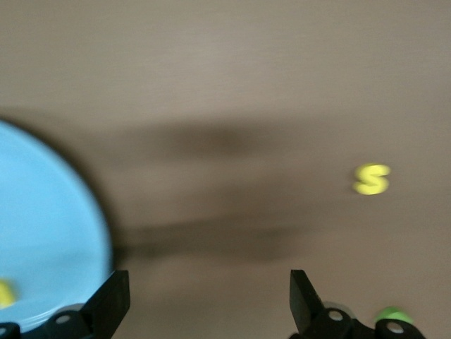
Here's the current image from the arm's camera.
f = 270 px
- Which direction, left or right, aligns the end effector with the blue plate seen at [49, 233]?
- left
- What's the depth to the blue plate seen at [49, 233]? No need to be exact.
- 214 millimetres
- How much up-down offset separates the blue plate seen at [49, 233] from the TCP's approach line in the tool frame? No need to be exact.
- up by 10 millimetres
